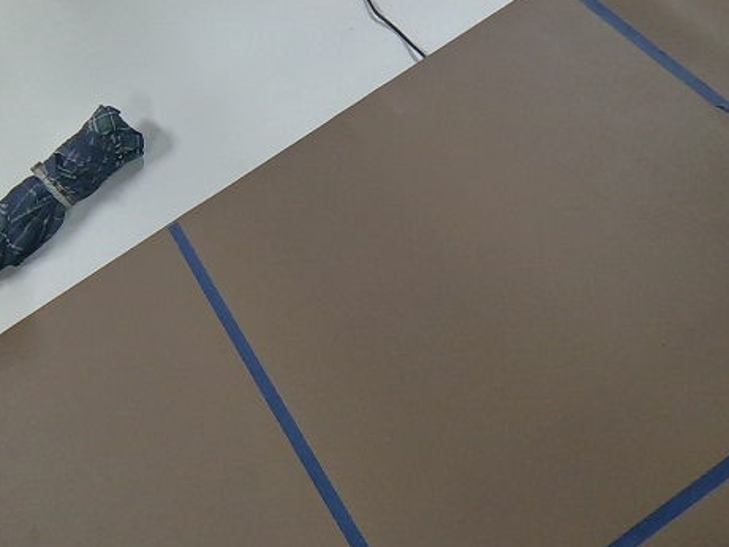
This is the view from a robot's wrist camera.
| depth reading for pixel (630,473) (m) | 0.451 |
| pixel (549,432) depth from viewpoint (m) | 0.474 |
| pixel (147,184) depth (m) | 0.786 |
